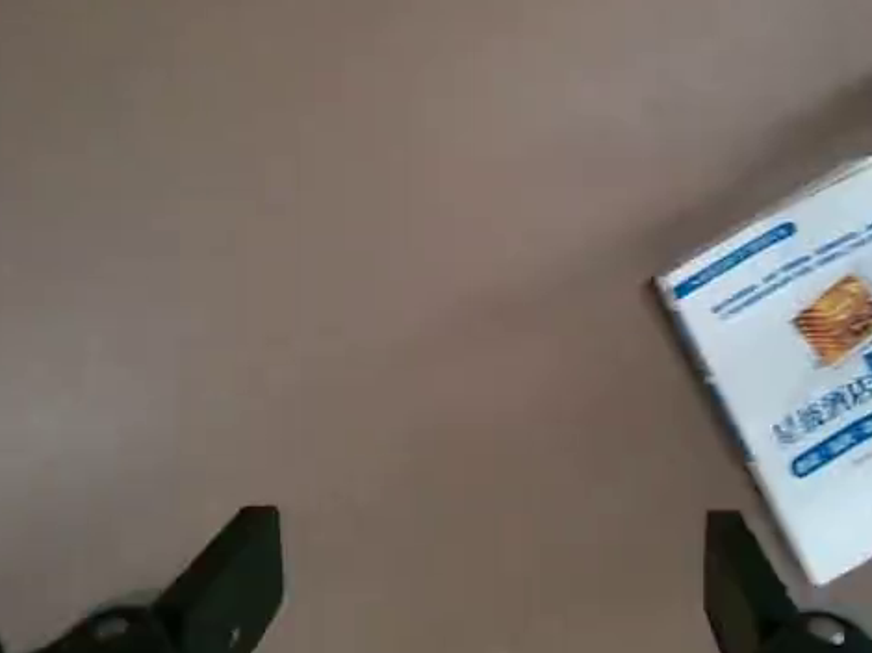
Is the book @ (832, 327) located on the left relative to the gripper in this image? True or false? False
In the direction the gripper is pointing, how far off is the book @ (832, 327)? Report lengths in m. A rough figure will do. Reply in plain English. Along the tool axis, the book @ (832, 327) sits beyond the tool tip by 0.31 meters.
